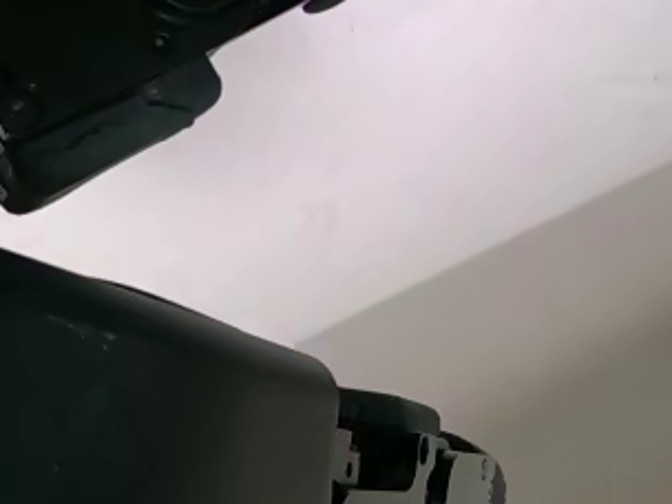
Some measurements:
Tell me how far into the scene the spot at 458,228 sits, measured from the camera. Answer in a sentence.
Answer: From the lens, the spot at 458,228 is about 71.7 centimetres away.
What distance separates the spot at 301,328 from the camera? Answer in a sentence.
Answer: Measured from the camera, the spot at 301,328 is 73.6 centimetres away.
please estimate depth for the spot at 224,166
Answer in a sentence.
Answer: The spot at 224,166 has a depth from the camera of 43.9 centimetres.
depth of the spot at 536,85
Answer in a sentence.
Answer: Looking through the camera, the spot at 536,85 is about 54.4 centimetres away.
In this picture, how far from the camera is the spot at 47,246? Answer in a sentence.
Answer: In camera coordinates, the spot at 47,246 has a depth of 41.7 centimetres.
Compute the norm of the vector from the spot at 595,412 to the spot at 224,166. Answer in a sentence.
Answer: Measured point to point, the spot at 595,412 and the spot at 224,166 are 82.5 centimetres apart.
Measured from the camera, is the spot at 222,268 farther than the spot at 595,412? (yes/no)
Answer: No
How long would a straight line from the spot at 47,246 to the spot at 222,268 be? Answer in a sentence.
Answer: The distance separating the spot at 47,246 and the spot at 222,268 is roughly 14.7 centimetres.
